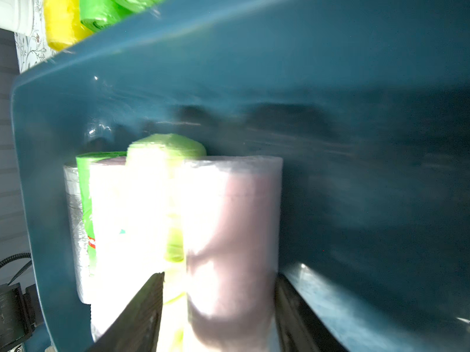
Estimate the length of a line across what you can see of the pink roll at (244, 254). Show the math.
True span ≈ 4.1 cm
Edge pixels: (186, 254), (277, 254)
Apparent span = 277 − 186 = 91 px
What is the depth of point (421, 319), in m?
0.079
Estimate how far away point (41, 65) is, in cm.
11.2
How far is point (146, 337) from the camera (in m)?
0.077
